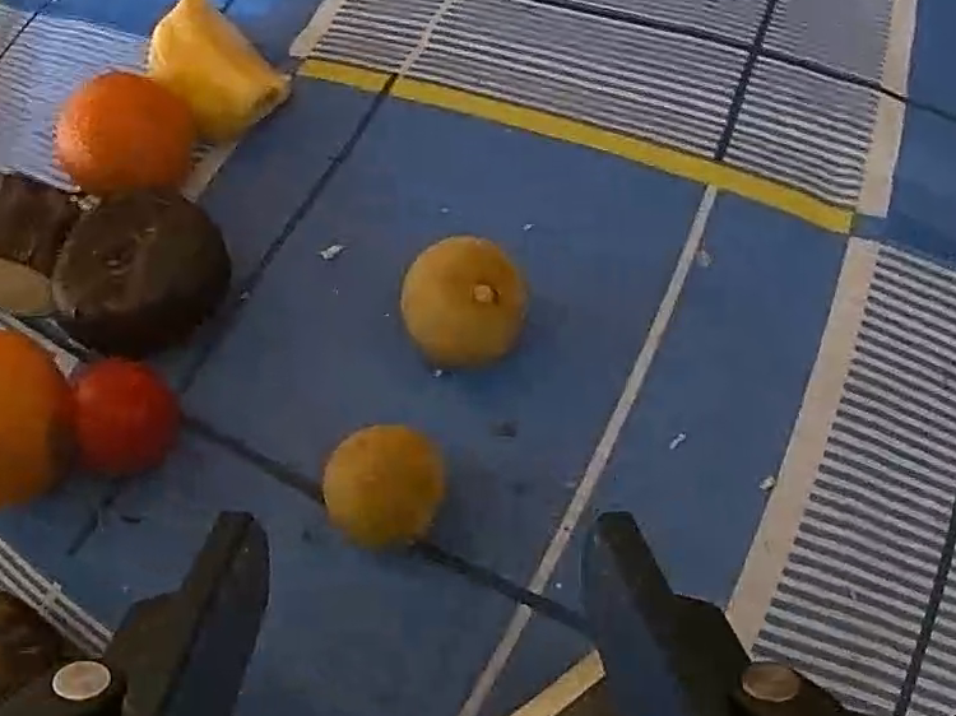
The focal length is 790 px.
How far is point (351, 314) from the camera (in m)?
0.183
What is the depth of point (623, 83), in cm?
20.0
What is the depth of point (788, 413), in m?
0.150
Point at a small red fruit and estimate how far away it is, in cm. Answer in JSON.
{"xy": [124, 410], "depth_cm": 16.0}
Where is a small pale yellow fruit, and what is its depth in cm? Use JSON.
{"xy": [386, 479], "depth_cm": 14.3}
